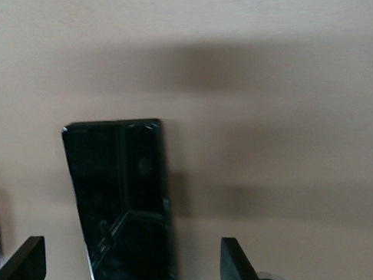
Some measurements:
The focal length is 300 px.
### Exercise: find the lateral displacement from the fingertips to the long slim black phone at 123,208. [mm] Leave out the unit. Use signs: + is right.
-11

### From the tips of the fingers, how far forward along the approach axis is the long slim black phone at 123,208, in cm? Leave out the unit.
5.3

